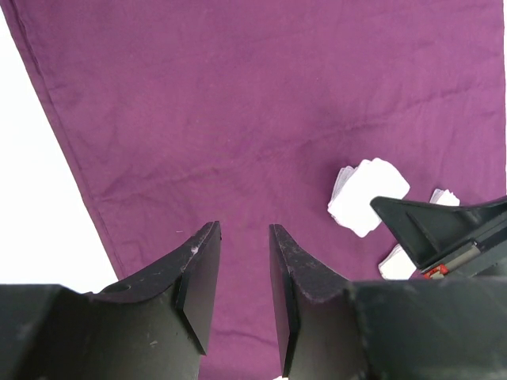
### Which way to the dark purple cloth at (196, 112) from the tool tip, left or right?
left

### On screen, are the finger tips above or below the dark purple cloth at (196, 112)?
below

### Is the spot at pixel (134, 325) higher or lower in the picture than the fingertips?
lower

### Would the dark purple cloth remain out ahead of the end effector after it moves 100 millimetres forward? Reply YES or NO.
YES

